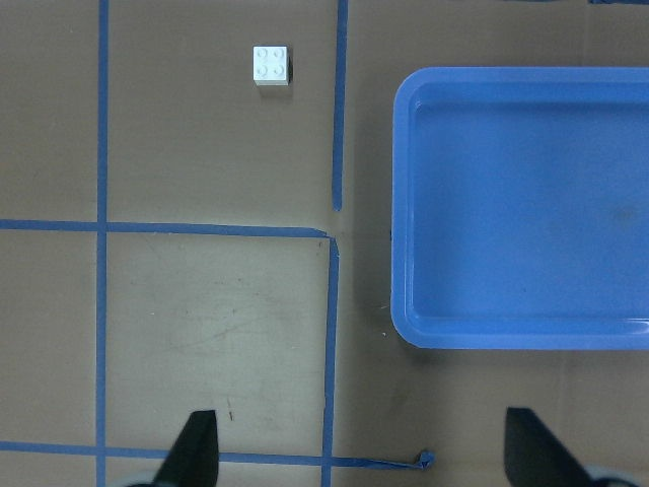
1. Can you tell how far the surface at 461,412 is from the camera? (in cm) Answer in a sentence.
From the lens, the surface at 461,412 is about 48.7 centimetres away.
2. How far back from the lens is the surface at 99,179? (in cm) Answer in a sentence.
From the viewpoint of this photo, the surface at 99,179 is 48.5 centimetres away.
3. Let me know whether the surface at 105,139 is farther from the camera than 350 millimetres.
yes
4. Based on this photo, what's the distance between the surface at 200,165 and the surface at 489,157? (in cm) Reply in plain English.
Straight-line distance, the surface at 200,165 to the surface at 489,157: 29.3 centimetres.
